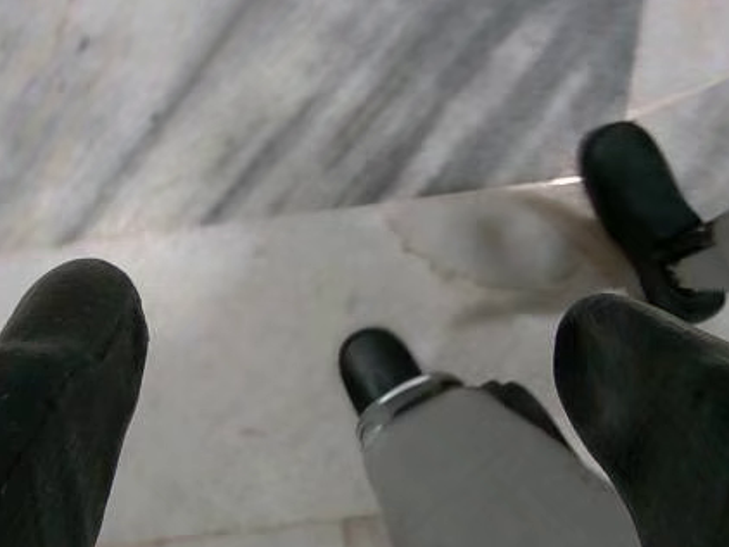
Of the spot at (669, 458) and the spot at (351, 337), the one with the larger depth is the spot at (351, 337).
The straight-line distance between the spot at (669, 458) and the spot at (410, 30) is 58.6 centimetres.
In camera coordinates, the spot at (410, 30) has a depth of 61.7 centimetres.
